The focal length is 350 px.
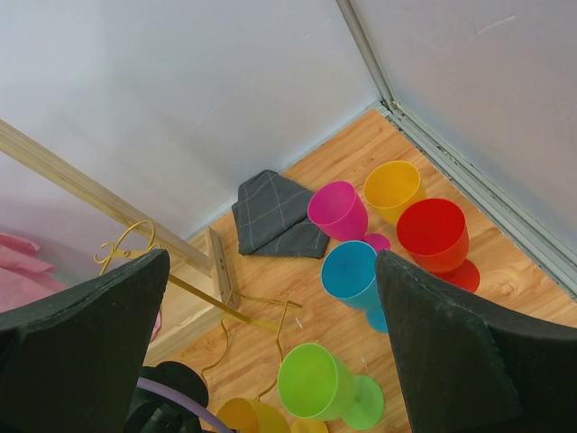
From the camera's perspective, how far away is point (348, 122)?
918 mm

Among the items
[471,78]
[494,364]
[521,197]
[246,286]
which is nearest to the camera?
[494,364]

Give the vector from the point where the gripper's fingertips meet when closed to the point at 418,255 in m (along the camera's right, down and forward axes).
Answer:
(0.168, 0.031, 0.276)

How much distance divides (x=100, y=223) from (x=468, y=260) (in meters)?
0.871

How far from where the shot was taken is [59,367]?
79 millimetres

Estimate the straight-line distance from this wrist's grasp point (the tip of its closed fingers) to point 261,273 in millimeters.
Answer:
642

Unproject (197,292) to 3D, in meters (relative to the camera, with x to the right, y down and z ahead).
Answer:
(-0.149, 0.133, 0.594)

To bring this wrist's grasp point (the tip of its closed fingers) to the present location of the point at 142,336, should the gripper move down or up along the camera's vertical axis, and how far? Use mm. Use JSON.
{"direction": "down", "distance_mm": 24}

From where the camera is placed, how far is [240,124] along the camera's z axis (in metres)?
0.855

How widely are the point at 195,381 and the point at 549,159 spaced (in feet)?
1.552

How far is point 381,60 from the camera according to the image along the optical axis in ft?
2.629

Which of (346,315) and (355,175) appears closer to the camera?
(346,315)

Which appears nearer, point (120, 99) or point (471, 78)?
point (471, 78)

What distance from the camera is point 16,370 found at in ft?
0.220

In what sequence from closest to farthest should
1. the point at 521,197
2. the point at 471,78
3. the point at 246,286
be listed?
the point at 471,78
the point at 521,197
the point at 246,286

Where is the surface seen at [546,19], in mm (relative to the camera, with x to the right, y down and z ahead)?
(223, -166, 297)

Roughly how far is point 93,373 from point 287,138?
0.859 m

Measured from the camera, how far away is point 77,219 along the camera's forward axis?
0.905m

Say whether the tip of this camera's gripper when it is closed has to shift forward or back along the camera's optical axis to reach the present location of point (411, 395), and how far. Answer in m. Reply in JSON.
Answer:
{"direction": "back", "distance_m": 0.038}

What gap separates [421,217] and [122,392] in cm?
43.4

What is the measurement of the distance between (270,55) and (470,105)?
0.435m

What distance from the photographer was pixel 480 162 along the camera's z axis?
630mm

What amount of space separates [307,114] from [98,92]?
1.554ft

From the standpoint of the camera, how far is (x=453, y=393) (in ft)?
0.275

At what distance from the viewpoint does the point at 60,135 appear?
0.761m

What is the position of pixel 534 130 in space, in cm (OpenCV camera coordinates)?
(29.6, -10.0, 41.4)
